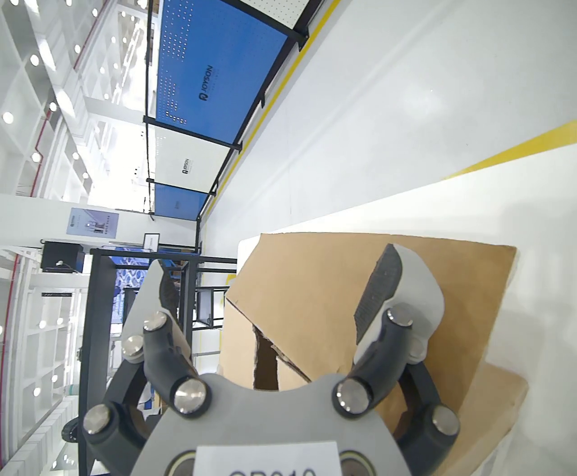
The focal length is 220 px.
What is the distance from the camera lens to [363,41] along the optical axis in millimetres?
1128

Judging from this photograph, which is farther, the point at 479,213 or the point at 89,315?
the point at 89,315

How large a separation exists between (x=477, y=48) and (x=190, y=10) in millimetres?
1809

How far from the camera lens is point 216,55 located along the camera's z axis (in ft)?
5.680

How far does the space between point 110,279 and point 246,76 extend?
2.017 metres

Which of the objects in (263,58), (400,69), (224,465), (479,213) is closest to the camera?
(224,465)

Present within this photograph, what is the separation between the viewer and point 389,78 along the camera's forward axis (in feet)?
3.153

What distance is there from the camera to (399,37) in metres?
0.919

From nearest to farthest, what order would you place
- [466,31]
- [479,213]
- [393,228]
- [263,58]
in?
1. [479,213]
2. [393,228]
3. [466,31]
4. [263,58]

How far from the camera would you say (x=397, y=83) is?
91.7 centimetres

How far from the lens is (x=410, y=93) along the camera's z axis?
0.856m

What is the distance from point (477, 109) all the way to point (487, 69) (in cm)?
13.9

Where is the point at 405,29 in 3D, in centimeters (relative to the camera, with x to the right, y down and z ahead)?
(59.9, -98.1, 88.7)

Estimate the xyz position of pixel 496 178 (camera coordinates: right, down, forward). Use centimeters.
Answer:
(20.1, -5.8, 18.1)

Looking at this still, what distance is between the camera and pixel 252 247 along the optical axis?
0.714 m

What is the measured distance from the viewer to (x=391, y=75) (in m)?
0.950

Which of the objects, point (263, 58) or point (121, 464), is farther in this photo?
point (263, 58)

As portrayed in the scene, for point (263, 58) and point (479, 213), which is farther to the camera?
point (263, 58)

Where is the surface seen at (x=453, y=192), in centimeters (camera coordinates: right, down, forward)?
(18.4, -5.1, 21.4)

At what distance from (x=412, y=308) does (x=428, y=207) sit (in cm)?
21.2

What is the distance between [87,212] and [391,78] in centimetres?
368.5

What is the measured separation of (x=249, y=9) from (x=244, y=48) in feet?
0.923

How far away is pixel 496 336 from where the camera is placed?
17.2 cm
